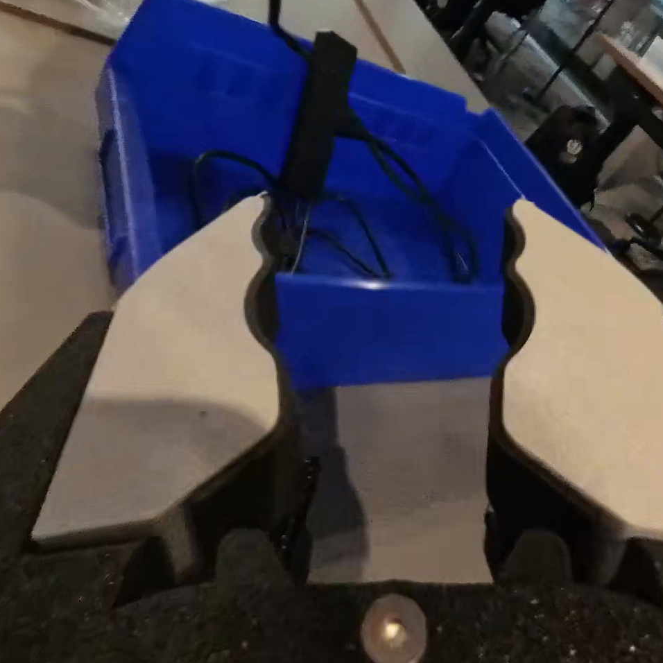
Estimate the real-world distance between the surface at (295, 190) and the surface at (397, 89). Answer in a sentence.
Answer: The distance of the surface at (295, 190) from the surface at (397, 89) is about 118 millimeters.
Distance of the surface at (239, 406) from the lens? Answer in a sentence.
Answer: The surface at (239, 406) is at a depth of 78 millimeters.
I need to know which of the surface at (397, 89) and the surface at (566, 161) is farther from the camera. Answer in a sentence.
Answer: Comparing the surface at (397, 89) with the surface at (566, 161), the object at greater depth is the surface at (566, 161).
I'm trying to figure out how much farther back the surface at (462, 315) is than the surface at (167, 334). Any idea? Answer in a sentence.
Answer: The difference in camera distance, the surface at (462, 315) minus the surface at (167, 334), is 182 millimeters.
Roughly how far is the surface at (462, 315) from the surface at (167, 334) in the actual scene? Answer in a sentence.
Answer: Measured point to point, the surface at (462, 315) and the surface at (167, 334) are 204 millimeters apart.
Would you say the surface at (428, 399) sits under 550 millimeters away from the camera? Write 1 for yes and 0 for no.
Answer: 1
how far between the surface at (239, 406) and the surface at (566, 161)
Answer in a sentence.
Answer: Between the surface at (239, 406) and the surface at (566, 161), the distance is 2621 millimeters.
